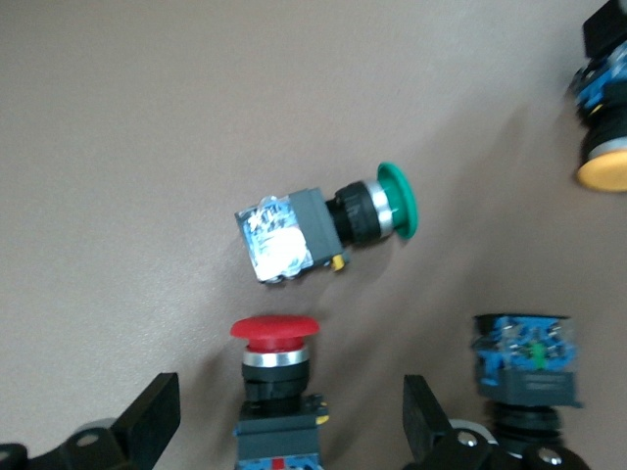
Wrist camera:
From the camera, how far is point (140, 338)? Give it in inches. The camera is 7.0 in from point (140, 338).
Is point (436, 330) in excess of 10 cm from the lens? yep
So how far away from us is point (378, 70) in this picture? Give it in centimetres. Maybe 22.0 cm.
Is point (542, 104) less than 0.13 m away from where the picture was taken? nope
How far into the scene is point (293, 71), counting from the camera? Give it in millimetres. Depth: 213 mm.
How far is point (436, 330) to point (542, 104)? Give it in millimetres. Estimated: 154 mm.
